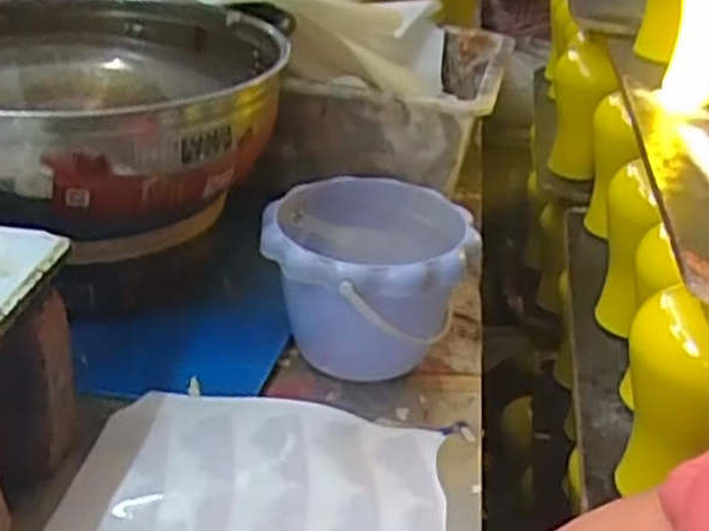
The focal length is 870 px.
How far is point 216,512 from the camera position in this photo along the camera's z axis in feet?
1.752

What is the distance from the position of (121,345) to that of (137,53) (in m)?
0.337

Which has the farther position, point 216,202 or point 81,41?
point 81,41

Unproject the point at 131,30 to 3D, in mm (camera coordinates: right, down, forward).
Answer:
(-221, -235, 870)

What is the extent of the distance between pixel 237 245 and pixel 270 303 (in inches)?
2.62

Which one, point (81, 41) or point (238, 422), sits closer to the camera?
point (238, 422)

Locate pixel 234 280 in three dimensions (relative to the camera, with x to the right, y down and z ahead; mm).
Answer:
(-105, 14, 769)

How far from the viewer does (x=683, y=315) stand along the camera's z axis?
23.00 inches

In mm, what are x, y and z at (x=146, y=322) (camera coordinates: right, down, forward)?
(-167, 46, 704)

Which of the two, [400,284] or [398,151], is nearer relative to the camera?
[400,284]

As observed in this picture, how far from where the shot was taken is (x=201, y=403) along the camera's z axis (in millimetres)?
614

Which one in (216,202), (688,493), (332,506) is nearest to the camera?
(688,493)

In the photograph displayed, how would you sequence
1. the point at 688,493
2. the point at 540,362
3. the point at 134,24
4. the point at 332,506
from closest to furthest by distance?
the point at 688,493 → the point at 332,506 → the point at 134,24 → the point at 540,362

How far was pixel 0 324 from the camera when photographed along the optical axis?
0.473m

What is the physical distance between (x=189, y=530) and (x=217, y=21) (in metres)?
0.489

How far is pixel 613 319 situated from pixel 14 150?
600 mm

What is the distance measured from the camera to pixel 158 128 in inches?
22.90

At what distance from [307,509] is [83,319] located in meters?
0.260

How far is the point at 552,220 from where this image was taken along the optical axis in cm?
135.0

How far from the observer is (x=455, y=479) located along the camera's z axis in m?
0.573

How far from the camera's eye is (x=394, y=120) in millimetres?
857

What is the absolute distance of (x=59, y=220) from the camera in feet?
1.985

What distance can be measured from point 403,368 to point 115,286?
233 millimetres
